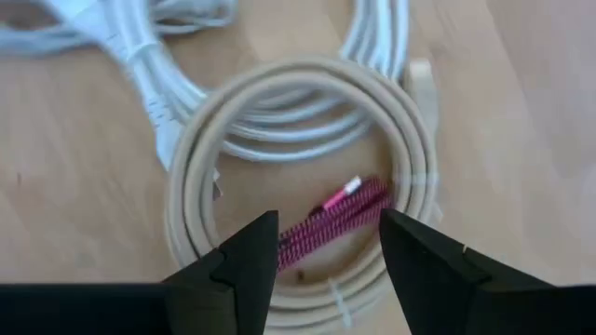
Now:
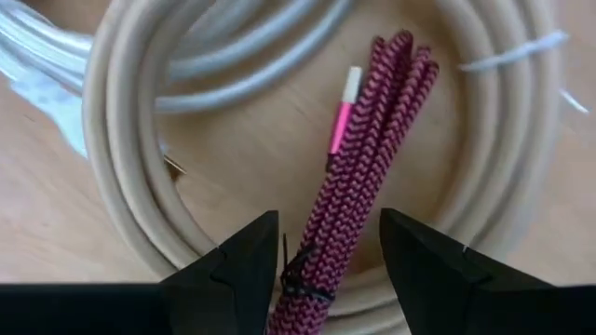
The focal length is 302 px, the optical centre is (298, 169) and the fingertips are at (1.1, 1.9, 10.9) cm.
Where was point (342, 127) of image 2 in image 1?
[336, 199]
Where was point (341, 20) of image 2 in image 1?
[348, 145]
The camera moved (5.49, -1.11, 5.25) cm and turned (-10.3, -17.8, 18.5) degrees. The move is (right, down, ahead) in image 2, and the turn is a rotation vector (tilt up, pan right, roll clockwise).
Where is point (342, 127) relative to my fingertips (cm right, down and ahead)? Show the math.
Match in image 1: (336, 199)
Lens distortion: small
Corrected for the turn = (336, 199) rotated by (10.3, 17.8, -18.5) degrees = (437, 114)
Disparity in x = 437 - 342 = 95 px
Pixels from centre = 437 - 298 = 139 px
Depth = (focal length * move right - pixels from centre * move ahead) / disparity = (302 * 5.49 - 139 * 5.25) / 95 = (1657.98 - 729.75) / 95 = 928.23 / 95 = 9.8 cm
Right of the camera = (x - centre x) * depth / focal length = (342 - 298) * 9.8 / 302 = 1.4 cm
Down from the camera = (y - centre y) * depth / focal length = (127 - 169) * 9.8 / 302 = -1.4 cm
From the fingertips = (right, down, depth) - fingertips = (1.4, -1.4, 9.8) - (1.1, 1.9, 10.9) = (0.3, -3.3, -1.1) cm
Between the fingers? no
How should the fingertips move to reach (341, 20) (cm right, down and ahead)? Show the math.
Match in image 1: (348, 145)
Lens distortion: small
Corrected for the turn = (348, 145) rotated by (10.3, 17.8, -18.5) degrees = (434, 50)
Disparity in x = 434 - 341 = 93 px
Pixels from centre = 434 - 298 = 136 px
Depth = (focal length * move right - pixels from centre * move ahead) / disparity = (302 * 5.49 - 136 * 5.25) / 93 = (1657.98 - 714) / 93 = 943.98 / 93 = 10.2 cm
Right of the camera = (x - centre x) * depth / focal length = (341 - 298) * 10.2 / 302 = 1.5 cm
Down from the camera = (y - centre y) * depth / focal length = (20 - 169) * 10.2 / 302 = -5.0 cm
From the fingertips = (right, down, depth) - fingertips = (1.5, -5.0, 10.2) - (1.1, 1.9, 10.9) = (0.4, -6.9, -0.7) cm
Between the fingers? no
